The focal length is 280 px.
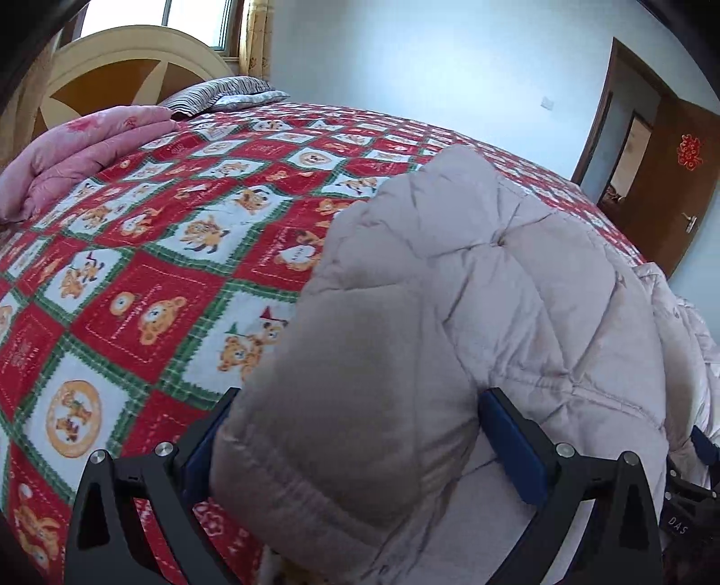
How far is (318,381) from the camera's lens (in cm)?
8.5

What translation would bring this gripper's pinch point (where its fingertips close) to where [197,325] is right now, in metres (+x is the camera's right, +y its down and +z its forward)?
(-0.102, -0.026, 0.019)

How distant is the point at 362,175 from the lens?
0.349 meters

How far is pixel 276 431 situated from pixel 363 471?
29mm

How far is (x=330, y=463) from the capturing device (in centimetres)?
7.4

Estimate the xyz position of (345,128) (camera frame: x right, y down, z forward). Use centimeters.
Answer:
(-4.3, -45.6, 58.7)

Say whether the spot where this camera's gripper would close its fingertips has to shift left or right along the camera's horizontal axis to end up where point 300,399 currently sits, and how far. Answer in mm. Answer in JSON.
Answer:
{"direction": "left", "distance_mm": 19}

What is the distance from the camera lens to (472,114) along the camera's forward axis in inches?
60.69

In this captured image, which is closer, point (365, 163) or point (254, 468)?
point (254, 468)

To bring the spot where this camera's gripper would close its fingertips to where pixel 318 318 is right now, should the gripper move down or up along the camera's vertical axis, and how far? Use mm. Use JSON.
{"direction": "up", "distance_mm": 32}

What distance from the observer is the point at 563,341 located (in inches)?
4.26

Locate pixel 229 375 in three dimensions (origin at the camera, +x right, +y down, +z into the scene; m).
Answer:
(-0.072, 0.035, 0.134)

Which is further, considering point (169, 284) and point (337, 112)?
point (337, 112)

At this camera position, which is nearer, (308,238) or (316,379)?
(316,379)

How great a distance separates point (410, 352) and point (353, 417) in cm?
3.1

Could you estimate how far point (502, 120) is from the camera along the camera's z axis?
1499 mm

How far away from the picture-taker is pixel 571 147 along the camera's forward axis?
4.653 feet

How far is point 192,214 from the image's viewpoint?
226mm

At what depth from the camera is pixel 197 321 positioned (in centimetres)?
15.1

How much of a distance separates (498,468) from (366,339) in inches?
2.63

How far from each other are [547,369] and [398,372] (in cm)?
7.0

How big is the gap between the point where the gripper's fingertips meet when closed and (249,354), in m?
0.066

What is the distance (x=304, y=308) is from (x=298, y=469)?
59mm

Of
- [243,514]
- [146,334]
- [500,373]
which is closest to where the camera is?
[243,514]

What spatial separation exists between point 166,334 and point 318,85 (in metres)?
2.317

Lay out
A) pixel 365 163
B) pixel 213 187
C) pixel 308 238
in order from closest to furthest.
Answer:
pixel 308 238 → pixel 213 187 → pixel 365 163

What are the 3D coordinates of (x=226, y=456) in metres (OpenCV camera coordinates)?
(-0.042, 0.045, 0.069)
